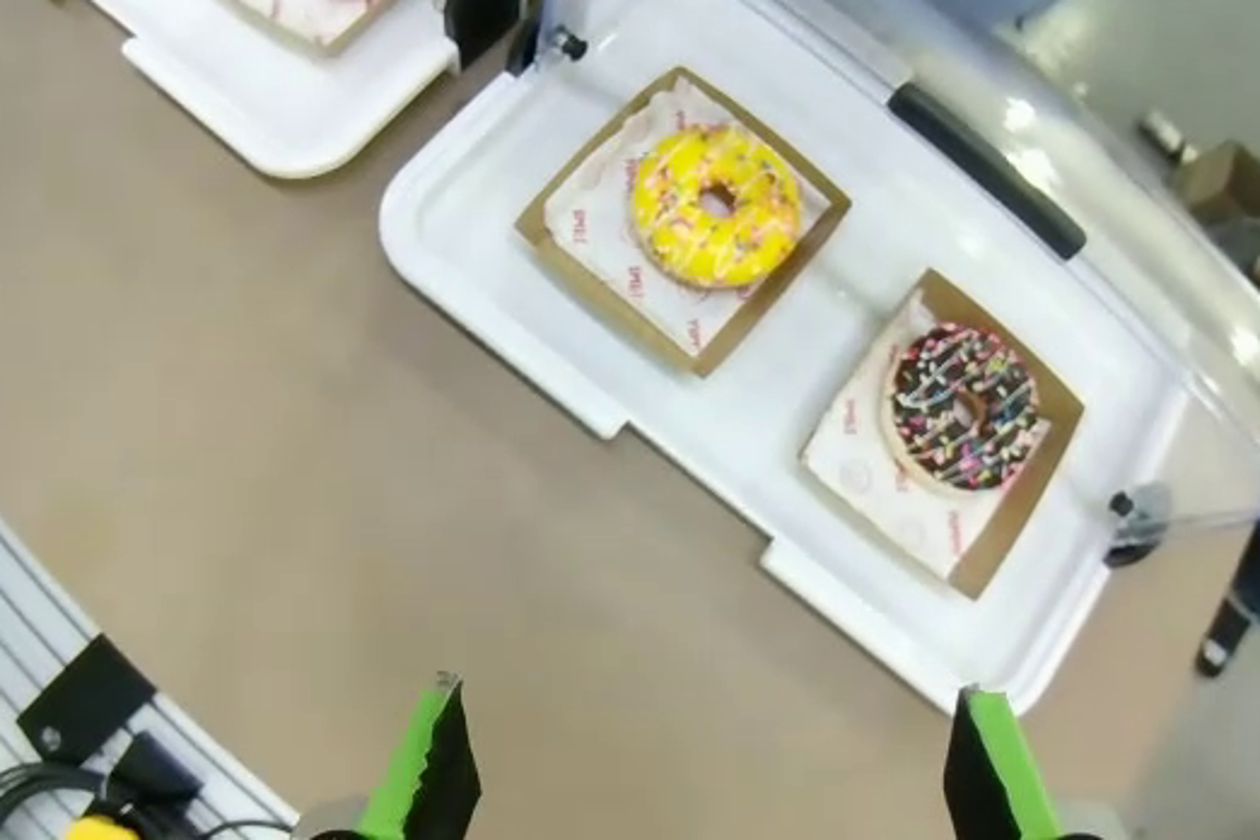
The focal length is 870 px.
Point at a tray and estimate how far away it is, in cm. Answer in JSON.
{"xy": [737, 428], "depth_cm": 46.8}
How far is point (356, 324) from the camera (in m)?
0.45
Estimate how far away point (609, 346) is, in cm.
46.3
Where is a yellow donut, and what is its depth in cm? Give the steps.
Location: (732, 245)
Edge pixels: (633, 206), (800, 206)
Span in pixels = 800 - 633 = 167 px
Physical span ≈ 9.1 cm
Distance = focal length · physical span / span in pixels = 870 · 9.1 / 167 = 47.4 cm
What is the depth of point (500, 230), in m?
0.46
